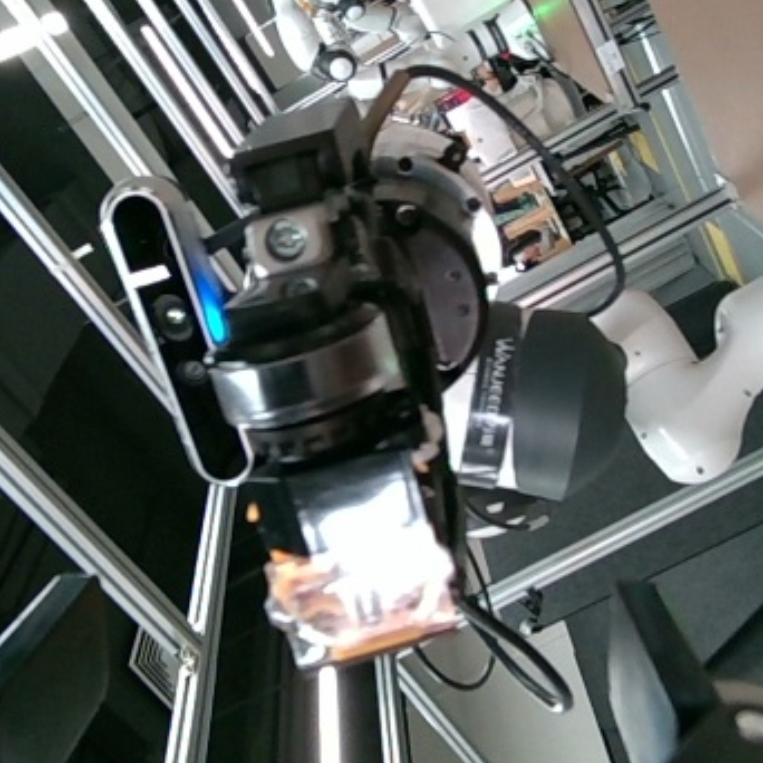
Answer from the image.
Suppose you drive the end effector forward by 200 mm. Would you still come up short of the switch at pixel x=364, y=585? No
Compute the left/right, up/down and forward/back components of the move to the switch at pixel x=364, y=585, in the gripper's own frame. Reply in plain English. You'd move 6 mm left, 43 mm down and 93 mm forward.
